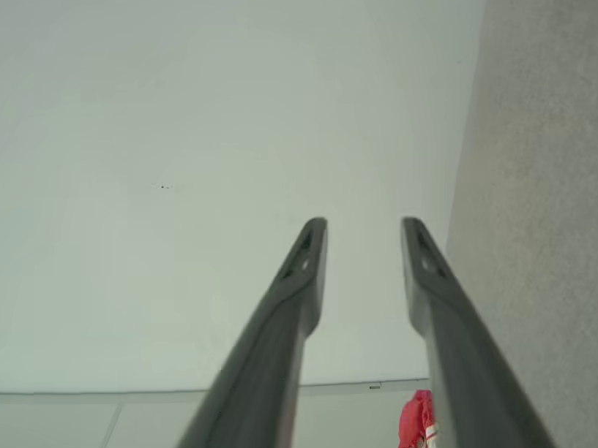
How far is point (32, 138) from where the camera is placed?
27.55 inches

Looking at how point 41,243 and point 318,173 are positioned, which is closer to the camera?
point 318,173

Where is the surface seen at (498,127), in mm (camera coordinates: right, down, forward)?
(161, -79, 263)

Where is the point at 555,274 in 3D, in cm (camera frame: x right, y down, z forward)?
(15.6, 3.2, 19.5)

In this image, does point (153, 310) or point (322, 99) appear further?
point (153, 310)

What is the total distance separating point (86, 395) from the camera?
3.457 ft

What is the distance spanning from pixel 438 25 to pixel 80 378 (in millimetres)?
1288

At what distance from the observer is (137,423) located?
970 millimetres

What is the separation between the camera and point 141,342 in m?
1.027

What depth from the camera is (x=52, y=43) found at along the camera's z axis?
600 millimetres

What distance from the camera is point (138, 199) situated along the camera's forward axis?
2.506 feet

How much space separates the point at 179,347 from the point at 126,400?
190 millimetres

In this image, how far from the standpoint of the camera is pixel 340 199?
0.709 m

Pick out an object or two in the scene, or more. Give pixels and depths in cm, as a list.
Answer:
- small red scrap (415,427): 59.4 cm

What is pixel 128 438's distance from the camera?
0.942 m

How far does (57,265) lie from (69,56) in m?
0.481

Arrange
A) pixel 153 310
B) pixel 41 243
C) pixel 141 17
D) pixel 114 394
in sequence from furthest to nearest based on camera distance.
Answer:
1. pixel 114 394
2. pixel 153 310
3. pixel 41 243
4. pixel 141 17

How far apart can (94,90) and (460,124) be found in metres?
0.624
